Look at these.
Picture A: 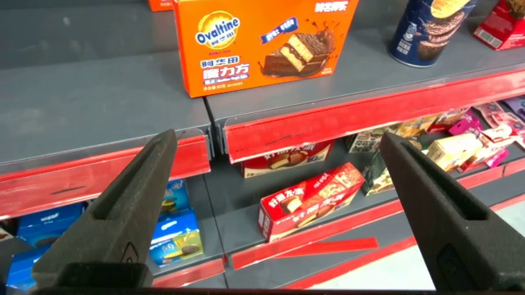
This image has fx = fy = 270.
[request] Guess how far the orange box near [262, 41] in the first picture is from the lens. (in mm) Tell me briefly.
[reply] Maybe 252 millimetres.
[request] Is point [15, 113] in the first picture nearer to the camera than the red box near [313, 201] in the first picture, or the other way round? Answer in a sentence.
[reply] Point [15, 113] in the first picture sits closer.
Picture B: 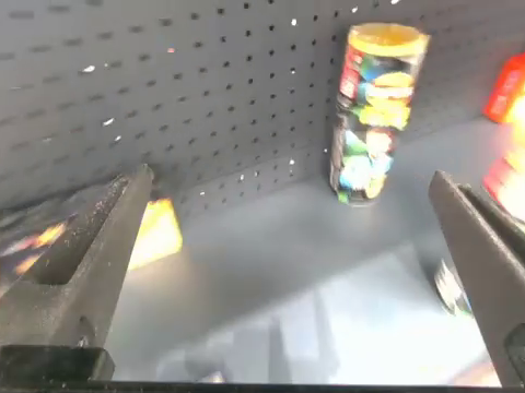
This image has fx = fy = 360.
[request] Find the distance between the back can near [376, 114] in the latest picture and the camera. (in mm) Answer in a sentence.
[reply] The camera is 379 millimetres from the back can near [376, 114] in the latest picture.
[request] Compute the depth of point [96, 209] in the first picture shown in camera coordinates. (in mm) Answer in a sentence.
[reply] That's 77 millimetres.
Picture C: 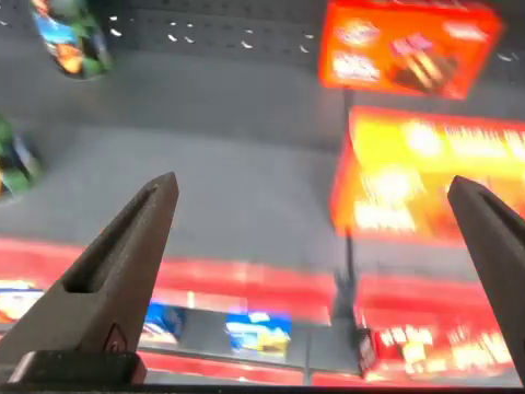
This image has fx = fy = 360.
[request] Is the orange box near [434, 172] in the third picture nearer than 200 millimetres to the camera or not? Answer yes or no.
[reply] no
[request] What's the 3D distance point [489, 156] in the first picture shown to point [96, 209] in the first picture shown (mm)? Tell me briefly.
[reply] ~924 millimetres
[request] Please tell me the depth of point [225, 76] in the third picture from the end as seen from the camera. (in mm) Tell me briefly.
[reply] Looks like 268 millimetres.
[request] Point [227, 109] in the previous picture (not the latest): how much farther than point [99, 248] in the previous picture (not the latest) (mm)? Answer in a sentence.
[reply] It's 294 millimetres farther away.
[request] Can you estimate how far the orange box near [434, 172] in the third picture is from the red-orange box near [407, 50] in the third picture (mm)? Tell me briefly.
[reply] About 220 millimetres, straight-line.
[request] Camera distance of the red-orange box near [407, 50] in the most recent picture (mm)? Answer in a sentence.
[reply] I'd estimate 390 millimetres.
